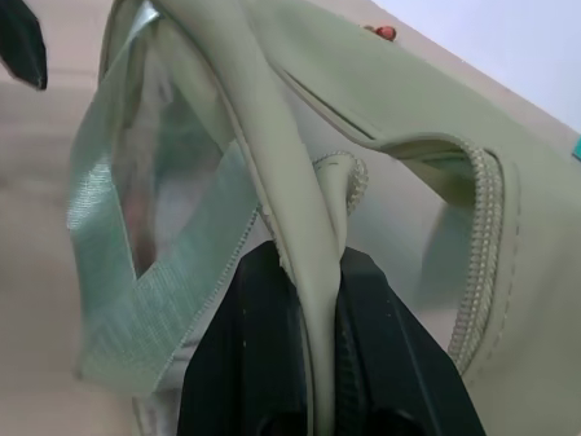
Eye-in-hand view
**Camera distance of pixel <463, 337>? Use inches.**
3.4 in

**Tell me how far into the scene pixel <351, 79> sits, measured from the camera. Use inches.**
5.0 in

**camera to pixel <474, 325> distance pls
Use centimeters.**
8.6 cm

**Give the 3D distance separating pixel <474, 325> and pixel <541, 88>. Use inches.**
27.8 in

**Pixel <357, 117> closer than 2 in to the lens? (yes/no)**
no

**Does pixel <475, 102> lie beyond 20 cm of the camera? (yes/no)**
no

